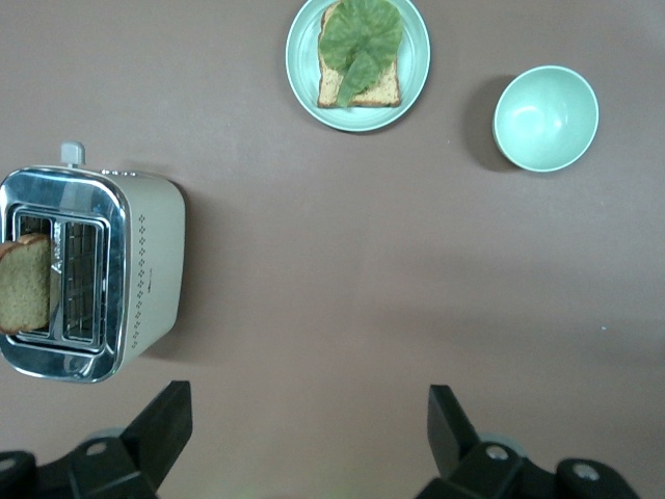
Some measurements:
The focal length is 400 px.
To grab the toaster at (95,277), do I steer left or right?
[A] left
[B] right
A
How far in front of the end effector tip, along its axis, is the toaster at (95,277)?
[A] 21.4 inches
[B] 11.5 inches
B
